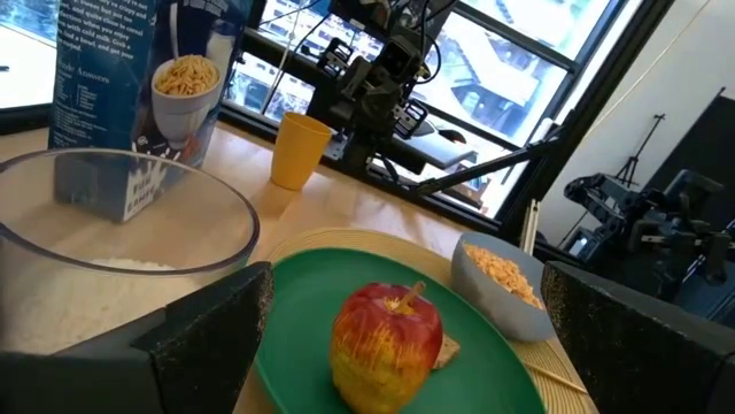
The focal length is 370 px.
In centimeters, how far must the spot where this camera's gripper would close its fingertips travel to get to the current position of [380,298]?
15.3

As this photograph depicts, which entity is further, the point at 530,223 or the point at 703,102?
the point at 703,102

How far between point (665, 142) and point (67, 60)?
4.265 metres

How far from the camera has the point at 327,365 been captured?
0.950ft

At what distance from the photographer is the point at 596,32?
3.087 metres

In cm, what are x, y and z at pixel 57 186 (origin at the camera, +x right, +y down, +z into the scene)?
(-12.1, -0.9, 14.3)

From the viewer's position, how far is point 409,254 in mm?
545

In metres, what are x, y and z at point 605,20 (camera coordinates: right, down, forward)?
(1.948, -1.581, 3.048)

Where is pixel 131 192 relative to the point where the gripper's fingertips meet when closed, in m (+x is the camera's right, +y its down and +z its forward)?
(-0.118, -0.027, 0.056)

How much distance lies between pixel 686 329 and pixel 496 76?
3562 millimetres

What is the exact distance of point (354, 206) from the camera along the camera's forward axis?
25.18 inches

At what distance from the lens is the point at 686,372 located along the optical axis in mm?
63

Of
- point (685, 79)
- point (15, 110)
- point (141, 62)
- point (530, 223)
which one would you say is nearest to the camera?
point (141, 62)

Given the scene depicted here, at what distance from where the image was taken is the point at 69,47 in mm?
288

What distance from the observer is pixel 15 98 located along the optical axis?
17.49 inches

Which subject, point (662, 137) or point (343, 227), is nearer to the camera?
point (343, 227)

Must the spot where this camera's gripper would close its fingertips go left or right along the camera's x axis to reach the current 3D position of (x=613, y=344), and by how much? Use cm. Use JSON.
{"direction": "right", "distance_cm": 4.2}

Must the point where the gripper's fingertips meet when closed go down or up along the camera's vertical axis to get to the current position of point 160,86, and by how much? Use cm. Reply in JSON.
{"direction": "up", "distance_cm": 13.4}

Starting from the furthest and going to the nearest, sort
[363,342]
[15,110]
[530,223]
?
1. [530,223]
2. [15,110]
3. [363,342]

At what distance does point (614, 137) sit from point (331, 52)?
11.979 feet

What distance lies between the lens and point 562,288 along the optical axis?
9.6 cm

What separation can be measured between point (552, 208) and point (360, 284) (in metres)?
3.210

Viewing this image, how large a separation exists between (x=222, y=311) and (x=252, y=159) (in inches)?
22.98

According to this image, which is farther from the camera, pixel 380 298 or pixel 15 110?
pixel 15 110

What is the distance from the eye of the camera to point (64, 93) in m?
0.304

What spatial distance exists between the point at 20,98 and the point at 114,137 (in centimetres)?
24.6

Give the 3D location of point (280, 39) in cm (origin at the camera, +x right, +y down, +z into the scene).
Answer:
(-27.4, -52.0, 112.4)
